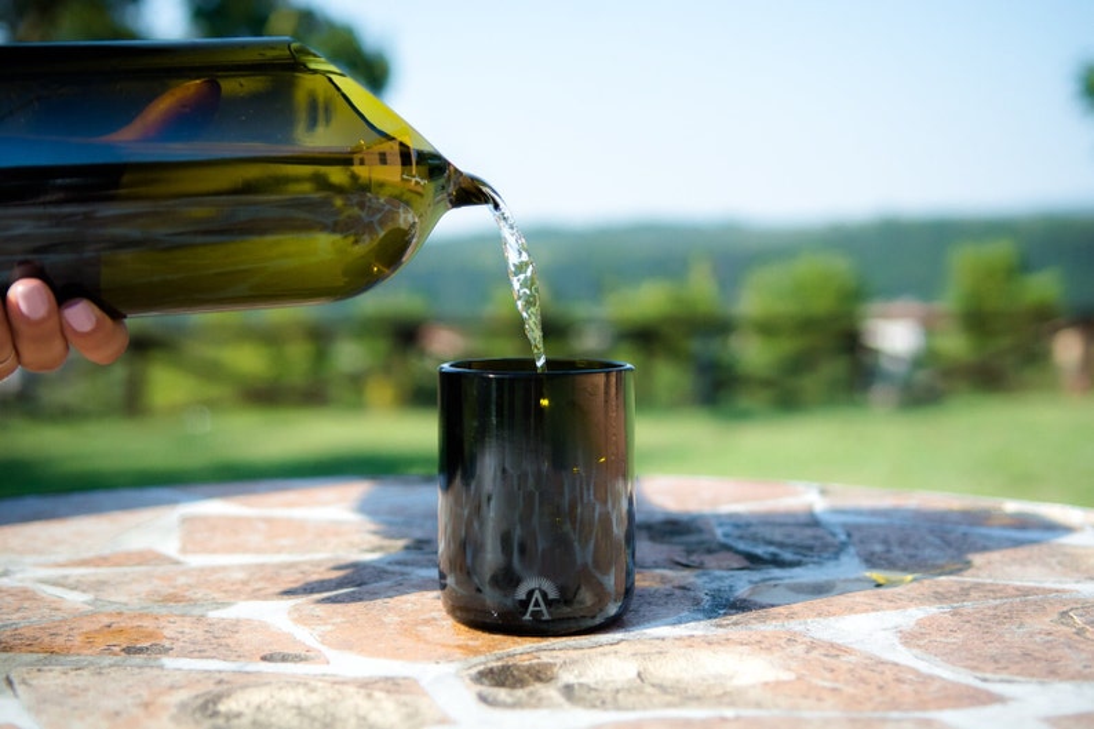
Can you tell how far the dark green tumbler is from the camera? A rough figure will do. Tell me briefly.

53cm.

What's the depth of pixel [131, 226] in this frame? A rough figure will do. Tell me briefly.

54cm.

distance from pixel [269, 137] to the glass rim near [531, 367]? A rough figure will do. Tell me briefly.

Best guess: 14cm.

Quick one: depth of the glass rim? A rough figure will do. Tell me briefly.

Its depth is about 60cm.

